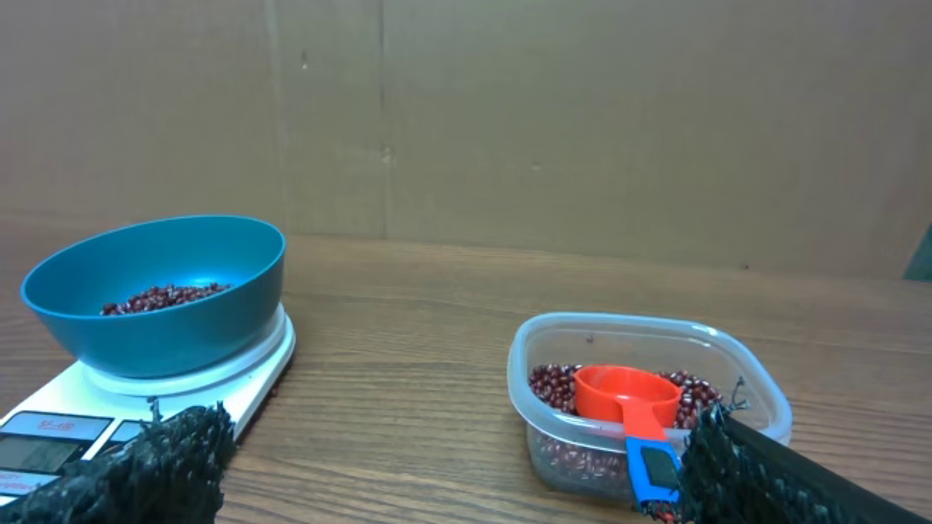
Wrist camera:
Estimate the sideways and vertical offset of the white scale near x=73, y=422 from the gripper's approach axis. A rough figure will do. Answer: Left 26 cm; down 15 cm
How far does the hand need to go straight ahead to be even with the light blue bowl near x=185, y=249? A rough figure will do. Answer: 31 cm
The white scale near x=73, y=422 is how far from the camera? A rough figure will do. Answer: 31 cm
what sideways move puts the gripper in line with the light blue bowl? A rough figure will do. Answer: Left 25 cm
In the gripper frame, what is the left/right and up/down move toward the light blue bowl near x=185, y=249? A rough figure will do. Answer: Left 25 cm; down 9 cm
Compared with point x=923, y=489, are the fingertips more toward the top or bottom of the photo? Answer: Top
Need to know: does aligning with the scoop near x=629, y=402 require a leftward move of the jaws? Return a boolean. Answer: False
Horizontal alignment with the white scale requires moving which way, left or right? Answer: Left
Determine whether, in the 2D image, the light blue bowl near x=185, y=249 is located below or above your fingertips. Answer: Above
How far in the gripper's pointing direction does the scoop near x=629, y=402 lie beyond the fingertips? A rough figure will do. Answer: 14 cm
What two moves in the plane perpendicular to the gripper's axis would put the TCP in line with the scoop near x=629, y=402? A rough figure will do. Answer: Right 9 cm; down 11 cm
